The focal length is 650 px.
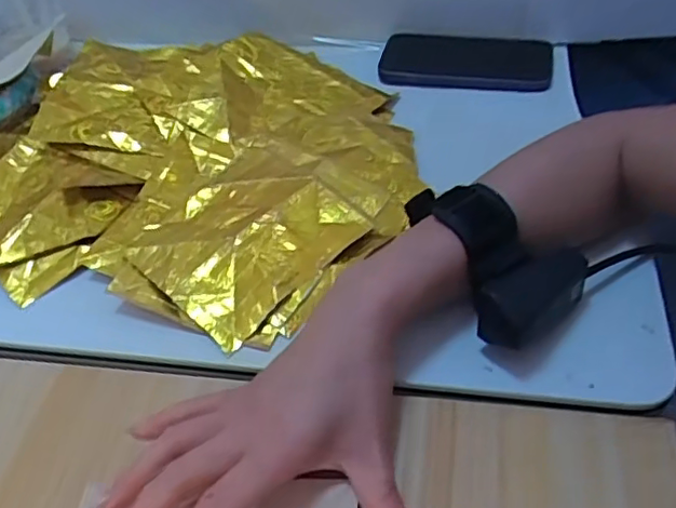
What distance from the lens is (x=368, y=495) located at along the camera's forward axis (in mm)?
296

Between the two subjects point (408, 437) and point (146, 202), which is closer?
point (408, 437)

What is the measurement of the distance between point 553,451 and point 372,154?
236 mm

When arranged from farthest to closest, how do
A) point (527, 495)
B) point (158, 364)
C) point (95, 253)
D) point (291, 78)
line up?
point (291, 78)
point (95, 253)
point (158, 364)
point (527, 495)

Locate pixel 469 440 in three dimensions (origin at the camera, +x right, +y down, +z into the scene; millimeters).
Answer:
(69, 97, 338)

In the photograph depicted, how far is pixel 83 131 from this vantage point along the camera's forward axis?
49.5 cm

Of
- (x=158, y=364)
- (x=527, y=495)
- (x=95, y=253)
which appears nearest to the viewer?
(x=527, y=495)

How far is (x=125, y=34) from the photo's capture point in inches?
30.02

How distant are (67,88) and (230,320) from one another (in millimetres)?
272

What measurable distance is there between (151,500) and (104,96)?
1.152ft

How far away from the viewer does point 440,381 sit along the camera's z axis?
0.351 meters

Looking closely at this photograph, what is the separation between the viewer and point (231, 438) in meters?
0.303

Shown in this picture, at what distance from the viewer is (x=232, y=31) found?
0.765 m

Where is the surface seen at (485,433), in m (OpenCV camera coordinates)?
(0.077, 0.094, 0.340)

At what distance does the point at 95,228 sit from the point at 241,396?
0.191 metres

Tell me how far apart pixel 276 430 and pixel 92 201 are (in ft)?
0.827

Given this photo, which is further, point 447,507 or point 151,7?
point 151,7

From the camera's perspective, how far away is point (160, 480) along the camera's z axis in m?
0.288

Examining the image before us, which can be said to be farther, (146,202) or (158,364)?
(146,202)

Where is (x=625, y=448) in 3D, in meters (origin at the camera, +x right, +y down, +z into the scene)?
(0.144, 0.097, 0.322)

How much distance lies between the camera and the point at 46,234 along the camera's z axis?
1.461 feet

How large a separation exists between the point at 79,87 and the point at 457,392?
1.274 ft

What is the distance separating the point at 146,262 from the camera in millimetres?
417
